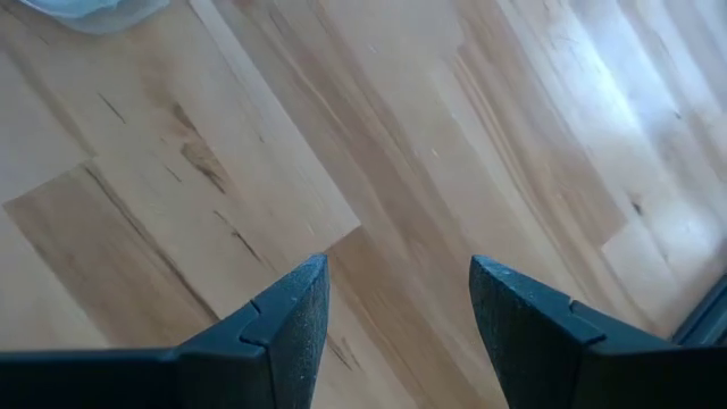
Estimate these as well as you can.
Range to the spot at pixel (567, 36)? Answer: 265 mm
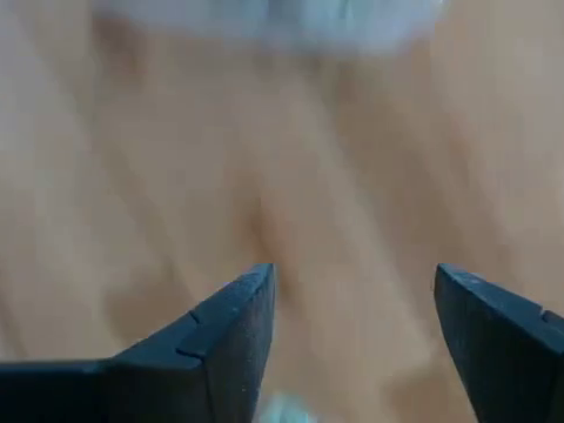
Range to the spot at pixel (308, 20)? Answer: 166 mm
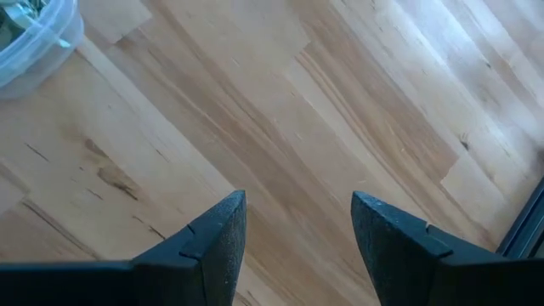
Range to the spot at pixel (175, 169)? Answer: 190 mm
